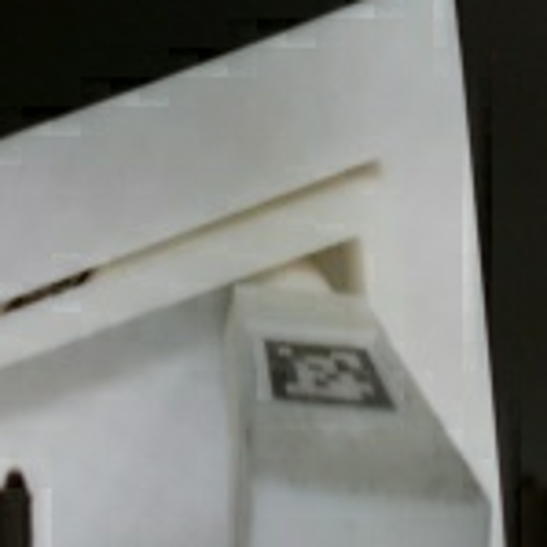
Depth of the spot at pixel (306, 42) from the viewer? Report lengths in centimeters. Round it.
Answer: 13 cm
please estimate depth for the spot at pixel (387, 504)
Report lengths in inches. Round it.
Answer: 3 in
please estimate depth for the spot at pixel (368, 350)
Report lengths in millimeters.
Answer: 114 mm
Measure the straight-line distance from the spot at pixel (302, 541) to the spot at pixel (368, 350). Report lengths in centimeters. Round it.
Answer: 4 cm
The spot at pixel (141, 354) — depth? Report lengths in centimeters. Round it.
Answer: 16 cm
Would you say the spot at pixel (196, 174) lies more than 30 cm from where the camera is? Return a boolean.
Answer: False
